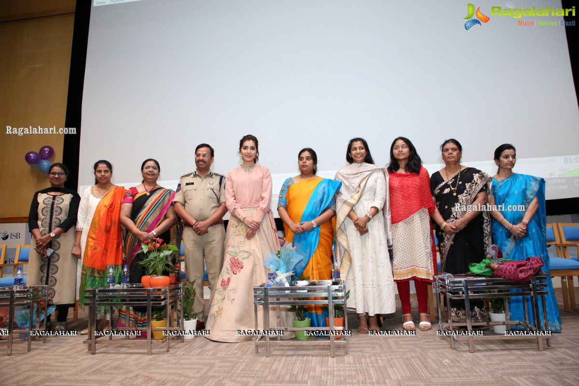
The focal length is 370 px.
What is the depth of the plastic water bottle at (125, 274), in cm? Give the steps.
Opposite edges: (124, 264), (125, 288)
Real size ≈ 16.1 cm
Size in pixels = √((125 - 124)² + (288 - 264)²) = 24 px
Distance from the camera = focal length × real size / size in pixels = 370 × 16.1 / 24 = 248.2 cm
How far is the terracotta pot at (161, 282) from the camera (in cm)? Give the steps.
Opposite edges: (149, 281), (170, 281)
Real size ≈ 13.6 cm
Size in pixels = 170 - 149 = 21 px
Distance from the camera = focal length × real size / size in pixels = 370 × 13.6 / 21 = 239.6 cm
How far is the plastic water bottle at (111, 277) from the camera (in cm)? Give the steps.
Opposite edges: (110, 264), (111, 287)
Real size ≈ 15.6 cm
Size in pixels = √((111 - 110)² + (287 - 264)²) = 23 px
Distance from the camera = focal length × real size / size in pixels = 370 × 15.6 / 23 = 251.0 cm
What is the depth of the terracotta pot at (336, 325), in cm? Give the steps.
Opposite edges: (335, 317), (335, 338)
Real size ≈ 13.9 cm
Size in pixels = 338 - 317 = 21 px
Distance from the camera = focal length × real size / size in pixels = 370 × 13.9 / 21 = 244.9 cm
